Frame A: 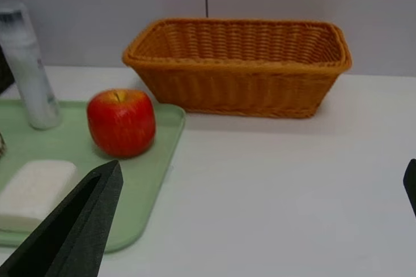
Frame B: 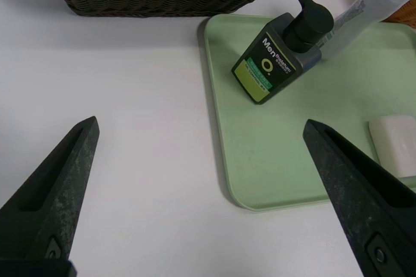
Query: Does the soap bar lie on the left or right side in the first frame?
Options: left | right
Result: left
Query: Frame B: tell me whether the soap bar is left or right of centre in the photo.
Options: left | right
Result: right
